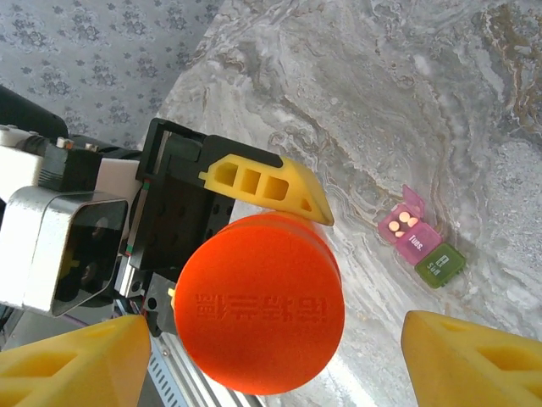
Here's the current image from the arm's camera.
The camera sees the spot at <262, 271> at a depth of 9 cm.
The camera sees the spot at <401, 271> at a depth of 36 cm.
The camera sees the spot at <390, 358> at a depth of 34 cm.
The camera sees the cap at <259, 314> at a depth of 9 cm.
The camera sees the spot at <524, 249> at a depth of 30 cm.
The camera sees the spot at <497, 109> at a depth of 34 cm.
